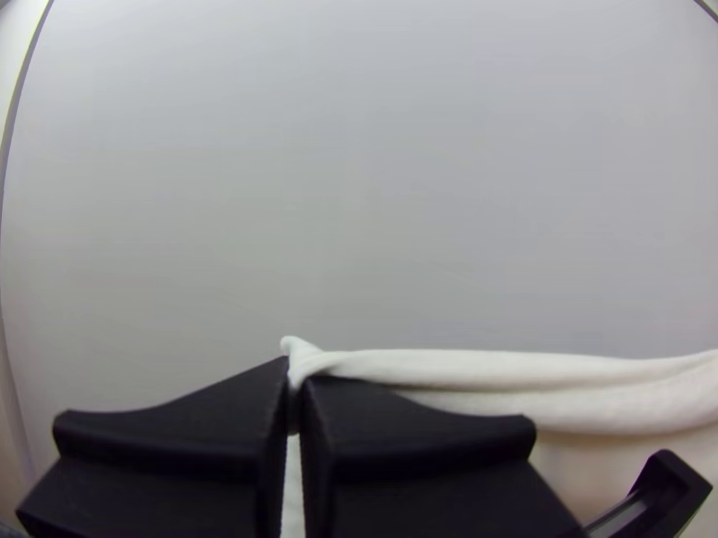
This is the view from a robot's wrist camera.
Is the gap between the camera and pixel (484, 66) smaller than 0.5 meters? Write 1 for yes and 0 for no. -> 1
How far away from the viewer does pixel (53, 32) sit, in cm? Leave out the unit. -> 34.9
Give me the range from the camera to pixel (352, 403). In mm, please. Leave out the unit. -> 62
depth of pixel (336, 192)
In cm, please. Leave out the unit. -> 32.6
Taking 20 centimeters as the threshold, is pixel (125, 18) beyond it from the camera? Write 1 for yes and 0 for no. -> 1
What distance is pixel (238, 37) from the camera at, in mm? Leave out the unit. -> 327
